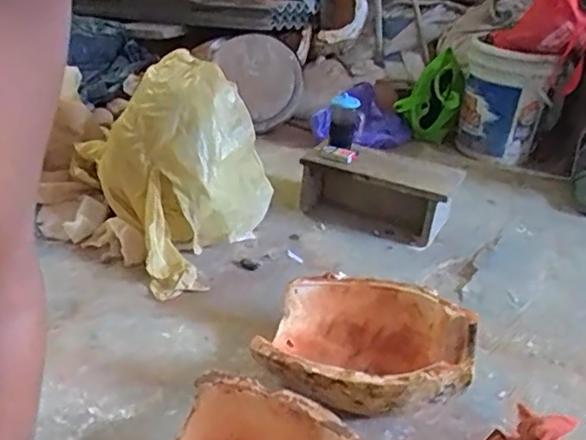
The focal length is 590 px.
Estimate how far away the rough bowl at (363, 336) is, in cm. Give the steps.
Endpoints: (250, 342), (474, 370)
True span: about 37.8 cm
Apparent span = sqrt((474 - 250)^2 + (370 - 342)^2) = 226 px
Depth = focal length * true span / apparent span = 590 * 37.8 / 226 = 98.7 cm
